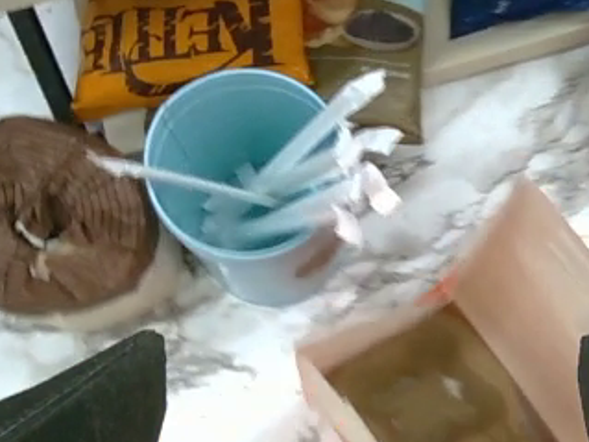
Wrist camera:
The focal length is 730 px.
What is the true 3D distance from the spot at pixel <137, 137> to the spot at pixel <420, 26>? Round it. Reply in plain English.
That's roughly 8 inches.
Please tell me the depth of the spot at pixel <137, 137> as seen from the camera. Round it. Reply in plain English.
Approximately 21 inches.
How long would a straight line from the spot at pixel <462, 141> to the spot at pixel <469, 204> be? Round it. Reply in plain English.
About 2 inches apart.
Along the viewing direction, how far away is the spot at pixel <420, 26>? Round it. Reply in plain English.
Roughly 20 inches.
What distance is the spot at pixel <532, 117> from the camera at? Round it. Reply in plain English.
22 inches from the camera.
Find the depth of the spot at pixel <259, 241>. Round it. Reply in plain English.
Estimated at 18 inches.
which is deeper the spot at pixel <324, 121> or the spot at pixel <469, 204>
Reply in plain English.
The spot at pixel <469, 204>.
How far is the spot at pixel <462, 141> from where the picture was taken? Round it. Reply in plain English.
About 22 inches.
